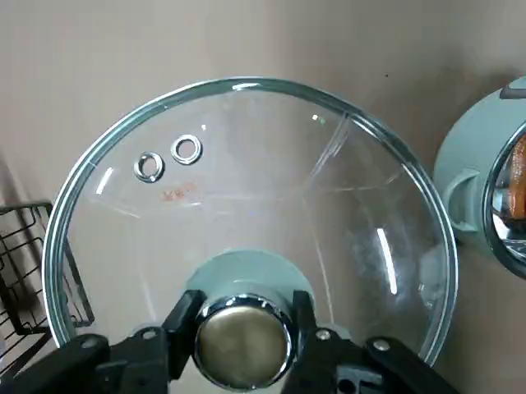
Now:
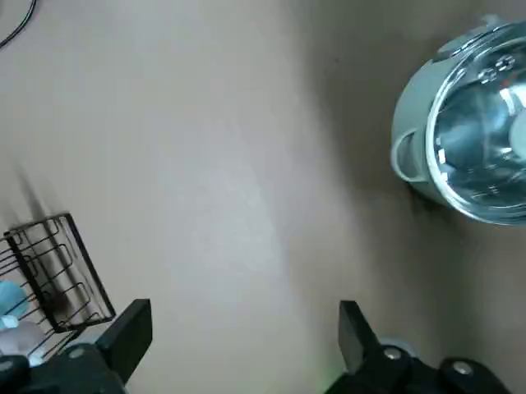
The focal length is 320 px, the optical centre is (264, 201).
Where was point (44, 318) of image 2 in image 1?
[7, 319]
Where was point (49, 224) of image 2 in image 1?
[25, 213]
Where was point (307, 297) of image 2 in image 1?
hidden
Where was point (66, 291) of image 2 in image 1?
[37, 293]
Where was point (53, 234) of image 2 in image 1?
[29, 225]
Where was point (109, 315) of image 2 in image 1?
[86, 319]
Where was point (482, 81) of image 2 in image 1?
out of view
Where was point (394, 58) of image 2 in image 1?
[450, 82]
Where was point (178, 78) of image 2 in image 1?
[201, 67]
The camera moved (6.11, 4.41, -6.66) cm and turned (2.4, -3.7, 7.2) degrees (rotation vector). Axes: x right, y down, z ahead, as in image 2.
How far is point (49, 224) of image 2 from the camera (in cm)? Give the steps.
Match in image 1: (25, 213)
Lens distortion: small
With the camera's turn undone = (25, 213) rotated by (-2.4, 3.7, -7.2) degrees = (59, 253)
Disparity in y = 253 - 224 = 29 px
Pixels from centre = 253 - 201 = 52 px
Depth = (focal length × move down - pixels from centre × move ahead) / disparity = (320 × 4.41 - 52 × (-6.66)) / 29 = (1411.2 - (-346.32)) / 29 = 1757.52 / 29 = 60.6 cm
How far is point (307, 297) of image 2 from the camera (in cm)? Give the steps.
Match in image 1: hidden, so can't triangulate
Depth ≈ 60.8 cm
